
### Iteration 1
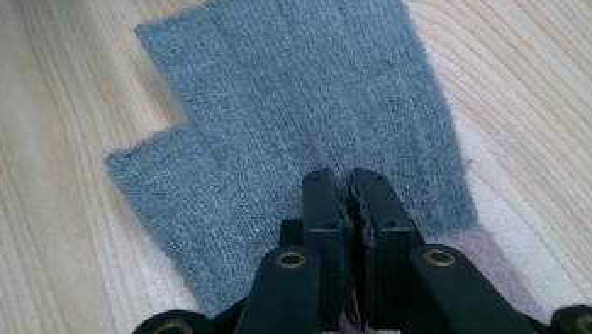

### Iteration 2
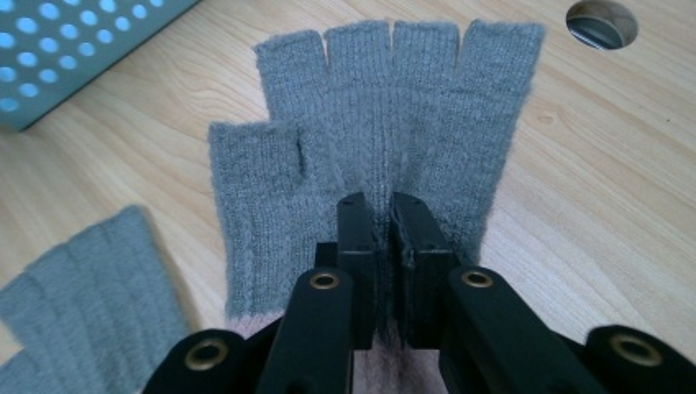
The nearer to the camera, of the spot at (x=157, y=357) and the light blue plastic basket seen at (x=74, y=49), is the spot at (x=157, y=357).
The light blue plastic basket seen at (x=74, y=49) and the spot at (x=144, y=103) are 52 mm apart.
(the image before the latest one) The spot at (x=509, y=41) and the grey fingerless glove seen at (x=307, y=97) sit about 90 mm from each other.
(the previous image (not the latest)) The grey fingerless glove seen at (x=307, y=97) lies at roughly 104 mm from the camera.
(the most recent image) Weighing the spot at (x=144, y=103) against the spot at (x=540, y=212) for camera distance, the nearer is the spot at (x=540, y=212).
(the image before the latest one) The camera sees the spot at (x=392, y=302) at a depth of 72 mm.
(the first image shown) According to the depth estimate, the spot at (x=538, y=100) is 130 mm from the camera.
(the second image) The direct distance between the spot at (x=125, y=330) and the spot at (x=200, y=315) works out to 42 mm.
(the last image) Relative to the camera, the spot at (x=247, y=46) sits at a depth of 271 mm.
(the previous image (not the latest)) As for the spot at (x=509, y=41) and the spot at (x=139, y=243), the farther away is the spot at (x=509, y=41).
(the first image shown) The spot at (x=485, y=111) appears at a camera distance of 128 mm.
